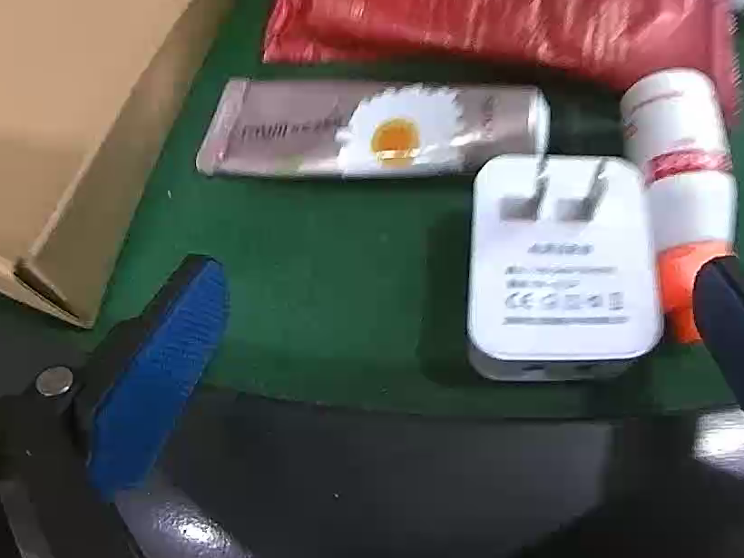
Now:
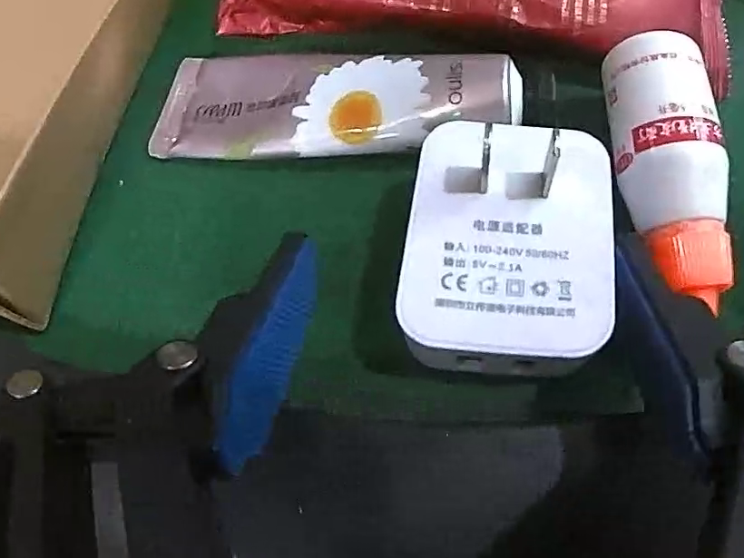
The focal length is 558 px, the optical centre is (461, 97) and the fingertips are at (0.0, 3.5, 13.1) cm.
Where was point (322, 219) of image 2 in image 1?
[369, 237]
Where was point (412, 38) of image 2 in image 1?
[447, 70]
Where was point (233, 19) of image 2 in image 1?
[279, 45]
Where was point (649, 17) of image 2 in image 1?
[665, 56]
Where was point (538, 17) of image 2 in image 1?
[564, 55]
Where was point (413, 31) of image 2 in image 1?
[448, 63]
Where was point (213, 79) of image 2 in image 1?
[258, 100]
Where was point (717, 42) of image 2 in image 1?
[729, 78]
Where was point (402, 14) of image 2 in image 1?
[438, 48]
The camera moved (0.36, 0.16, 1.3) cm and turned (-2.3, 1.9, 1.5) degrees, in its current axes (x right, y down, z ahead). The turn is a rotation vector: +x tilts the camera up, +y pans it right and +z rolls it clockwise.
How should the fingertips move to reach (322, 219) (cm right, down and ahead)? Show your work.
Match in image 1: (369, 237)
Lens distortion: too large to triangulate
Depth by eye: about 12.8 cm
Right of the camera: about -3.3 cm
Down from the camera: about 2.9 cm
Offset = (right, down, depth) - fingertips = (-3.3, 2.9, 12.8) - (0.0, 3.5, 13.1) = (-3.3, -0.6, -0.3) cm
Would the fingertips close on that exact spot? maybe
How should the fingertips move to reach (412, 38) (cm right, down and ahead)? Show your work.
Match in image 1: (447, 70)
Lens distortion: small
Corrected for the turn = (447, 70) rotated by (2.3, -1.9, -1.5) degrees = (427, 48)
Shift in x = 427 - 412 = 15 px
Pixels from centre = 427 - 461 = -34 px
Depth = (focal length * move right - pixels from centre * move ahead) / shift = (558 * 0.36 - (-34) * 1.3) / 15 = (200.88 - (-44.2)) / 15 = 245.08 / 15 = 16.3 cm
Right of the camera = (x - centre x) * depth / focal length = (412 - 461) * 16.3 / 558 = -1.4 cm
Down from the camera = (y - centre y) * depth / focal length = (38 - 97) * 16.3 / 558 = -1.7 cm
Offset = (right, down, depth) - fingertips = (-1.4, -1.7, 16.3) - (0.0, 3.5, 13.1) = (-1.4, -5.2, 3.2) cm
Would the fingertips close on that exact spot? no
